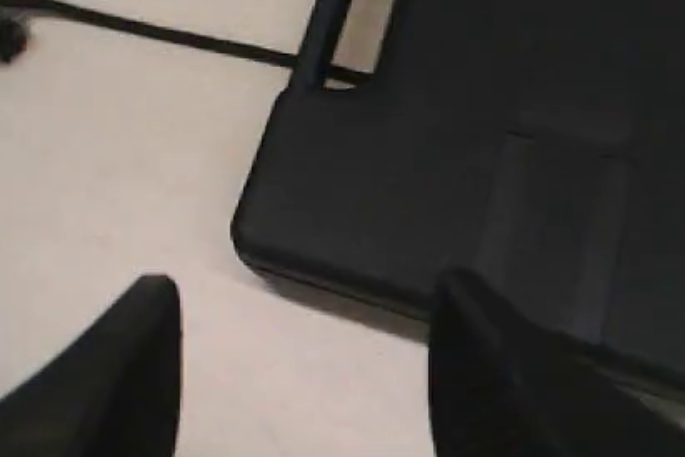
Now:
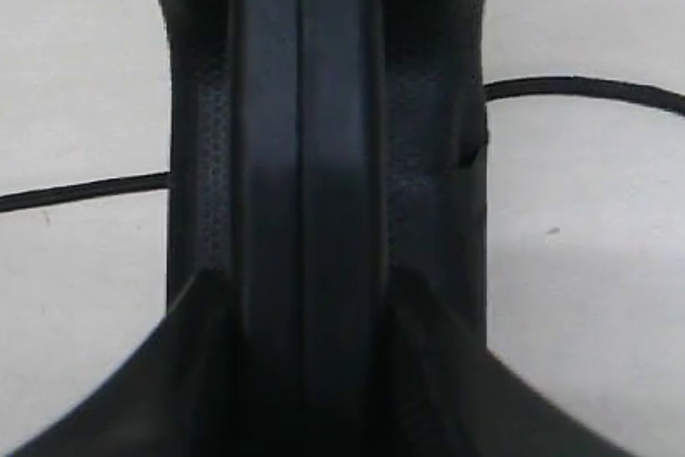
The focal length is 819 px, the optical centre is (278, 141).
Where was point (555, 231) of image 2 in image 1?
hidden
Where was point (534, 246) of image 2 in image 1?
hidden
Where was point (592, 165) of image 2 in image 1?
hidden
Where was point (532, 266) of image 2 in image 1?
hidden
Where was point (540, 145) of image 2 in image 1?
hidden
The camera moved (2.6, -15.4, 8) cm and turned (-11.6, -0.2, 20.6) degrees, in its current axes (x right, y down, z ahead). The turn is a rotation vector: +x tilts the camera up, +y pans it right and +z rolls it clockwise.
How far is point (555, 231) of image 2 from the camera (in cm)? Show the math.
Same point in image 1: hidden, so can't triangulate
Estimated depth ~ 29.6 cm
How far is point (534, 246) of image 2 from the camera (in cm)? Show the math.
Same point in image 1: hidden, so can't triangulate
Estimated depth ~ 29.7 cm
